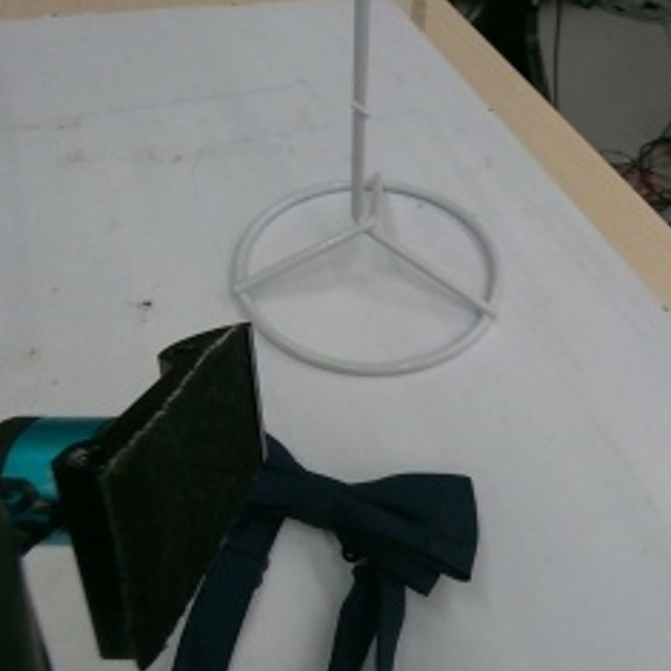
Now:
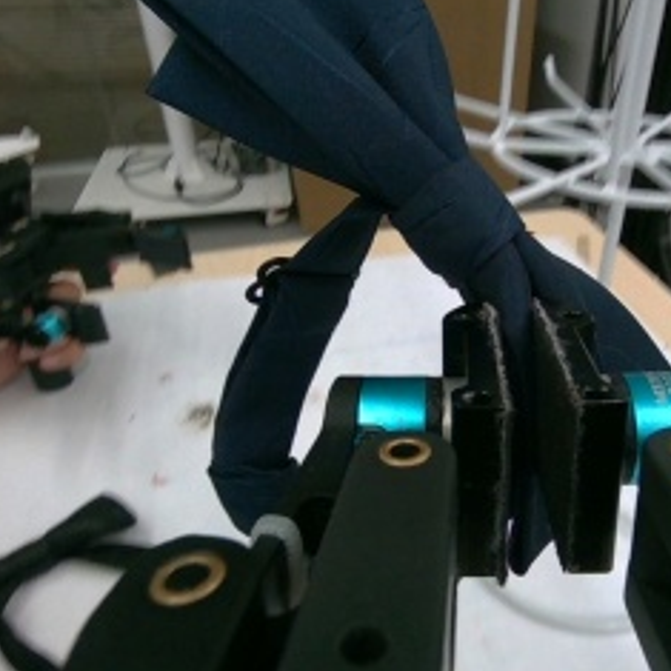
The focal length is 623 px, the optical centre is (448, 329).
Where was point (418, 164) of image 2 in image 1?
moved
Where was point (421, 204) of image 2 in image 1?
moved
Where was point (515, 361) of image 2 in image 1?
moved
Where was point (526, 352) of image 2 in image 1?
moved
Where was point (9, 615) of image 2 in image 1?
out of view
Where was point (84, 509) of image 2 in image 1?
out of view
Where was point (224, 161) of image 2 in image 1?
out of view
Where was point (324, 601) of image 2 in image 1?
on the gripper
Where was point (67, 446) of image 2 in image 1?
out of view
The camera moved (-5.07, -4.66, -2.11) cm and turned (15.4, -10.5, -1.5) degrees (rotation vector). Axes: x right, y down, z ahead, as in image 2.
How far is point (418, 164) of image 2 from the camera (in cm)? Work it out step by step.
Match in image 1: it moved, so can't triangulate
Depth ~ 9.6 cm
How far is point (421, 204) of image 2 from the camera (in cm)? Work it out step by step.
Match in image 1: it moved, so can't triangulate
Depth ~ 9.8 cm
